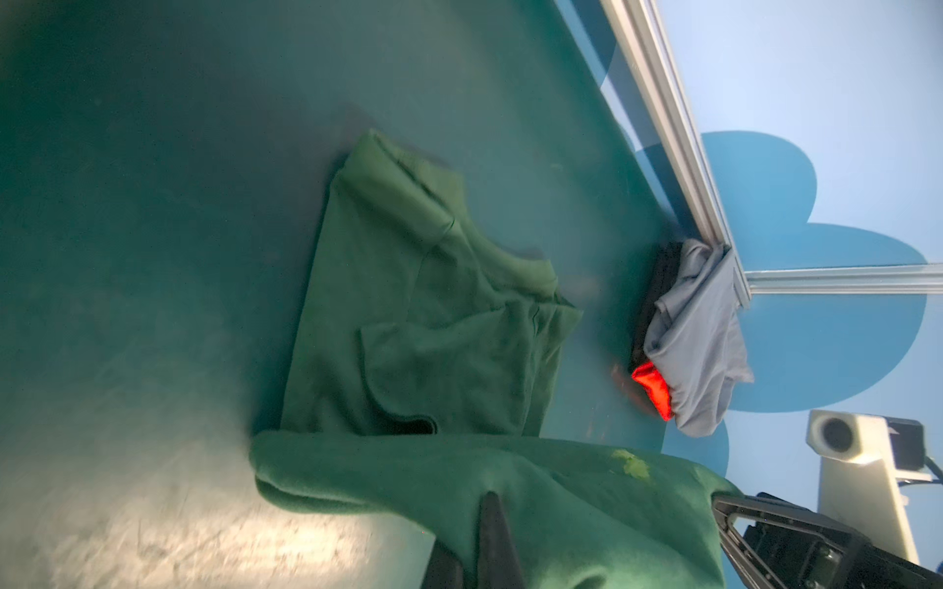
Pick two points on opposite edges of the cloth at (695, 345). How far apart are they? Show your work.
True span ≈ 32.4 cm
Opposite edges: (681, 253), (710, 434)
Span in pixels = √((710 - 681)² + (434 - 253)²) = 183 px
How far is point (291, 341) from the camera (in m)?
0.207
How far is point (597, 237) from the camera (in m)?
0.448
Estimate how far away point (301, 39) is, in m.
0.197
